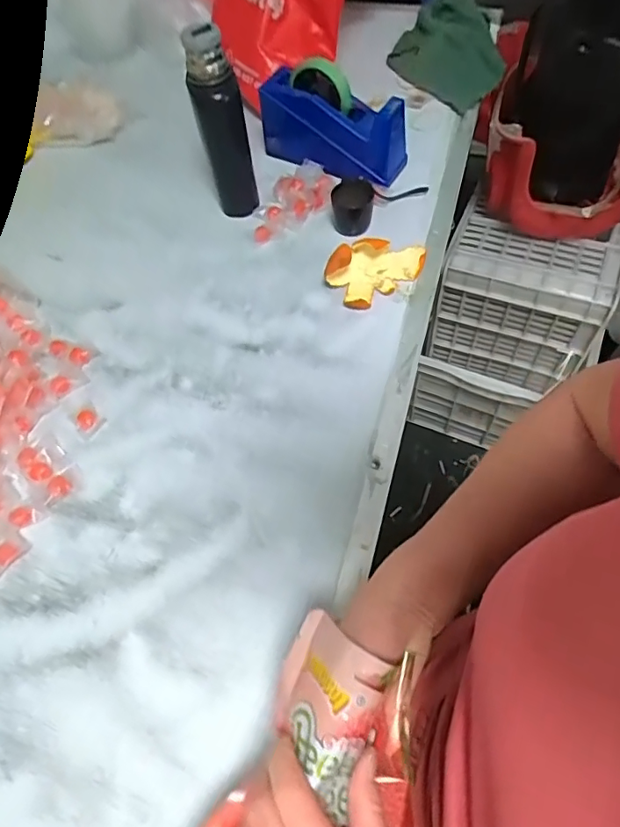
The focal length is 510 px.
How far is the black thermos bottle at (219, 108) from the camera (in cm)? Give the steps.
Opposite edges: (195, 24), (248, 215)
True size ≈ 24.2 cm
Apparent size = √((248 - 195)² + (215 - 24)²) = 198 px
Depth = focal length · true size / apparent size = 510 · 24.2 / 198 = 62.3 cm
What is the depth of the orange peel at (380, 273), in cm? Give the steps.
Opposite edges: (323, 273), (420, 273)
True size ≈ 11.5 cm
Apparent size = 420 - 323 = 97 px
Depth = focal length · true size / apparent size = 510 · 11.5 / 97 = 60.5 cm
